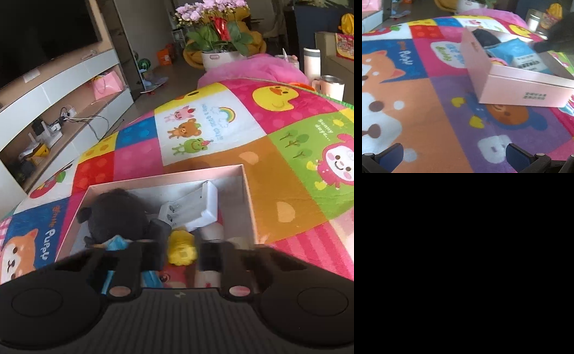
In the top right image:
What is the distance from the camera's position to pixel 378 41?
13.84 inches

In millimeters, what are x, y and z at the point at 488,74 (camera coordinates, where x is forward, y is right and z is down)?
(216, 28, -16)

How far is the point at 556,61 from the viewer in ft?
1.050

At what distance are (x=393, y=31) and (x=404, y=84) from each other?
24.6 centimetres

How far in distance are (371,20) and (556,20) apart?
7.665ft

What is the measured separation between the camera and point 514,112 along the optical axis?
0.815 ft

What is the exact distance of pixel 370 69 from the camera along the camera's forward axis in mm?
259

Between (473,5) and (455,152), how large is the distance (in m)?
1.222

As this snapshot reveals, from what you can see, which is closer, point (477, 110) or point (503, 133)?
point (503, 133)

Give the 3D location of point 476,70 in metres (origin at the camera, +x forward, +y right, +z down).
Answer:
(0.265, 0.014, -0.027)

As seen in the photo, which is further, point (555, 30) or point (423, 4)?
point (423, 4)

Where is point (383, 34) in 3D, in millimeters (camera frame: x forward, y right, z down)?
(383, -225, -148)

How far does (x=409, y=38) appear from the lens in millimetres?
398

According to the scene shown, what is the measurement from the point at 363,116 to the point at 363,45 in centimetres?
23.5

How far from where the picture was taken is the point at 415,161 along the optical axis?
148 millimetres

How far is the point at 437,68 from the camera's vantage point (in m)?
0.302

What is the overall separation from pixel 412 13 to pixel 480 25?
8.531ft

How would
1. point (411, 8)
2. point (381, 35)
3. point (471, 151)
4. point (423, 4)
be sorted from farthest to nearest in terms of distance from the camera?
point (423, 4) > point (411, 8) > point (381, 35) > point (471, 151)

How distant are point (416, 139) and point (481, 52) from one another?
159 millimetres

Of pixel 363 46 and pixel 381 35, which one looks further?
pixel 381 35

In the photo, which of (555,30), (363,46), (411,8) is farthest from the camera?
(411,8)

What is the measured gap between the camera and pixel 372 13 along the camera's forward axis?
5.470ft

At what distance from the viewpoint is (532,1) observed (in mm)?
1981
